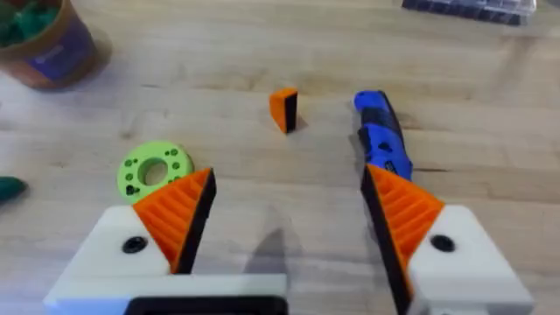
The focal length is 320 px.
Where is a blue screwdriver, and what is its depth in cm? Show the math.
Position in the image: (382, 140)
Endpoints: (361, 143), (400, 130)
Size in pixels = √((400 − 361)² + (143 − 130)²) = 41 px
Real size ≈ 5.0 cm
Depth = focal length × real size / size in pixels = 320 × 5.0 / 41 = 39.0 cm
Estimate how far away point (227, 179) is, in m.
0.41
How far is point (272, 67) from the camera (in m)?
0.48
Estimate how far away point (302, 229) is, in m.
0.39
